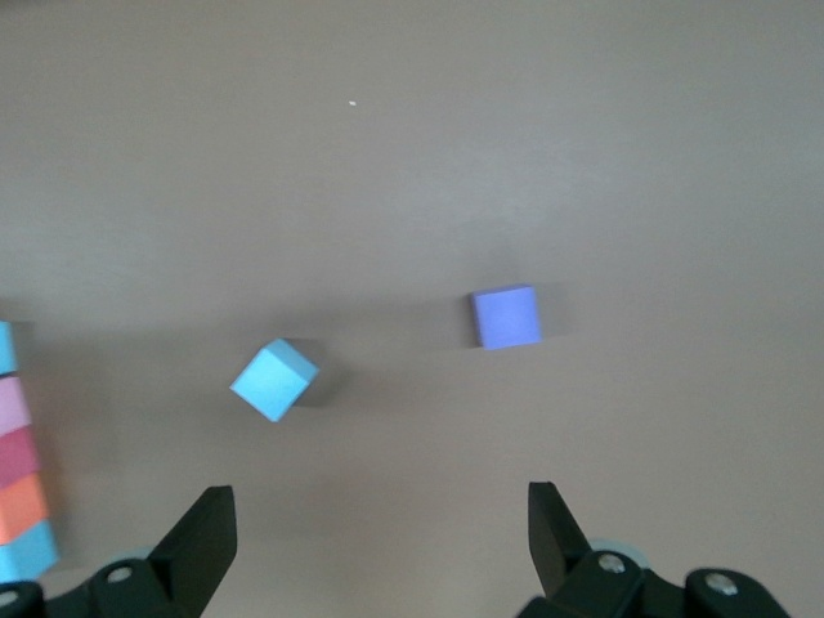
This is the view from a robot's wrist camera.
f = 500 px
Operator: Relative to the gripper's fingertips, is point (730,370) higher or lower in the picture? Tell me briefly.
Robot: Point (730,370) is higher in the picture.
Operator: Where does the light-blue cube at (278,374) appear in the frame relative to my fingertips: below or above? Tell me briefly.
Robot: The light-blue cube at (278,374) appears above the fingertips in the frame.
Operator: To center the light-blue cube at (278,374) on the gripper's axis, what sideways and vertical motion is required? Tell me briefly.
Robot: You'd move 0.133 m to the left and 0.051 m down.
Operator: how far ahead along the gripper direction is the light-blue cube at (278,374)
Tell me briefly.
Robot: The light-blue cube at (278,374) is 0.370 m ahead.
